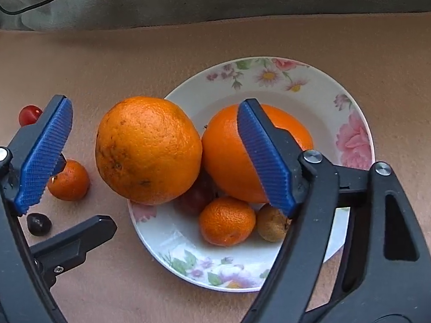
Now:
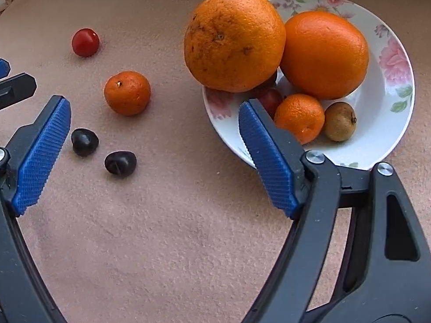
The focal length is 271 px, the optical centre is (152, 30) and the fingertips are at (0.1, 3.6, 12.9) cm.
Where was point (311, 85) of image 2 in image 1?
[236, 191]
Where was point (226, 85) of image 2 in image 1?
[138, 201]
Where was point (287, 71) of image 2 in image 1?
[211, 176]
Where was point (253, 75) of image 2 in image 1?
[160, 198]
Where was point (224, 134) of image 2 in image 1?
[146, 238]
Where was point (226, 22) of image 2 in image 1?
[120, 154]
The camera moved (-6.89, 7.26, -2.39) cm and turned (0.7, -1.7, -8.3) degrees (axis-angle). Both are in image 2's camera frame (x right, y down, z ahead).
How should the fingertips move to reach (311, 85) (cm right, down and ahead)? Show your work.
In image 1: (236, 191)
Lens distortion: too large to triangulate
Estimated depth ≈ 16.1 cm
Right of the camera ≈ 11.0 cm
Down from the camera ≈ 3.8 cm
From the fingertips = (right, down, depth) - fingertips = (11.0, 3.8, 16.1) - (0.1, 3.6, 12.9) = (10.9, 0.2, 3.2) cm
Would the fingertips close on that exact spot? no
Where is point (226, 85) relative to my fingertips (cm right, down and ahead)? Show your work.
In image 1: (138, 201)
Lens distortion: too large to triangulate
Estimated depth ≈ 17.0 cm
Right of the camera ≈ 4.8 cm
Down from the camera ≈ 3.6 cm
From the fingertips = (right, down, depth) - fingertips = (4.8, 3.6, 17.0) - (0.1, 3.6, 12.9) = (4.7, 0.0, 4.1) cm
Would the fingertips close on that exact spot? no
